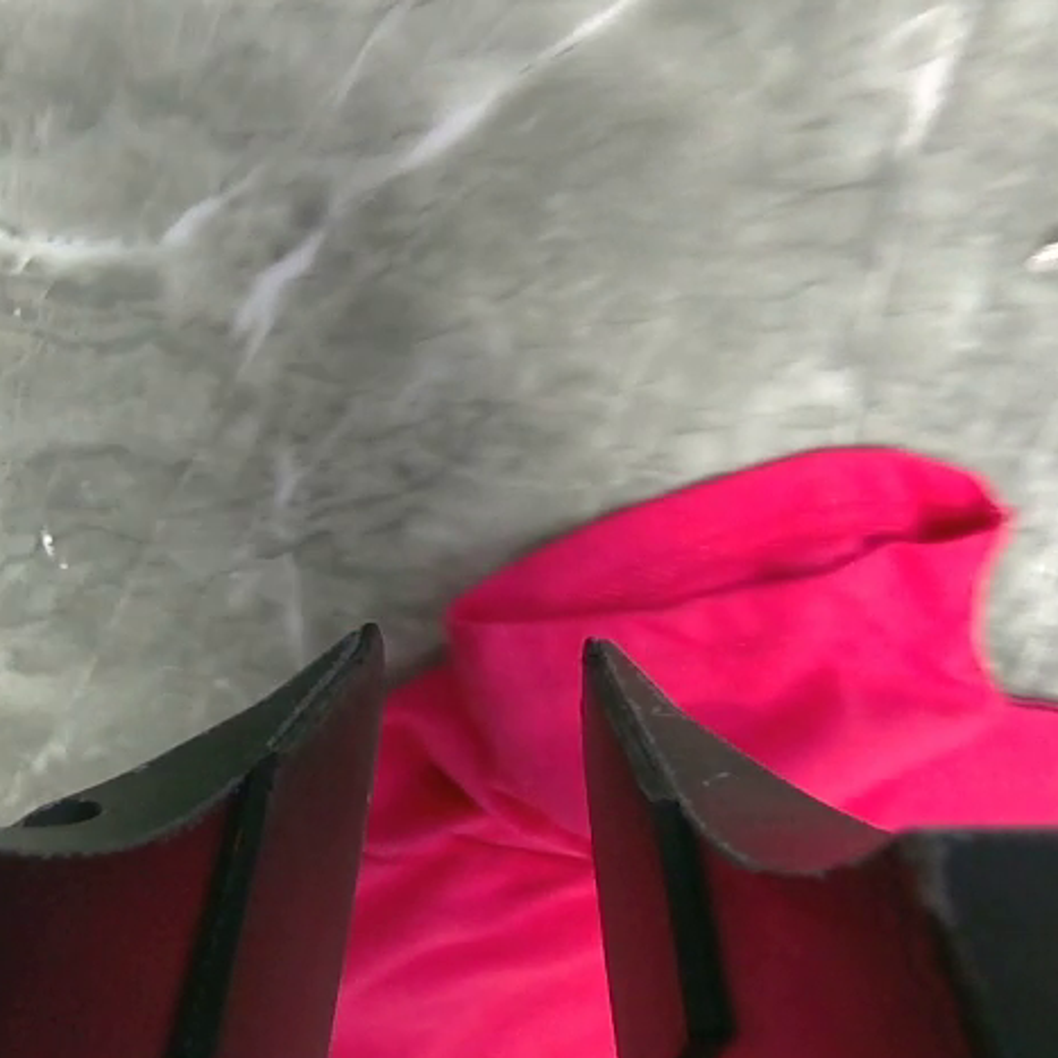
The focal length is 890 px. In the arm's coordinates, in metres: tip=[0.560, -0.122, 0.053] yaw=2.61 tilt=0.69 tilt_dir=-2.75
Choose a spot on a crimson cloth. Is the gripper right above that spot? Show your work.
Crimson cloth: pixel (798, 599)
Going straight down, the gripper lands at: (412, 585)
Gap right in the image ~ 0.094 m
Gap up in the image ~ -0.016 m
Image right, in the arm's axes = (cos(yaw), sin(yaw)) = (cos(2.61), sin(2.61)) = (-0.862, 0.507)
Image up, in the arm's axes = (-sin(yaw), cos(yaw)) = (-0.507, -0.862)
Move = gap right * image right + gap up * image up = 0.094 * (-0.862, 0.507) + (-0.016) * (-0.507, -0.862) = (-0.073, 0.061) m
New position = tip + move = (0.560, -0.122) + (-0.073, 0.061) = (0.487, -0.061) m
Length of the move = sqrt((-0.073)**2 + 0.061**2) = 0.095 m
Lined up (within 0.02 m)? 0.095 >= 0.02, so no
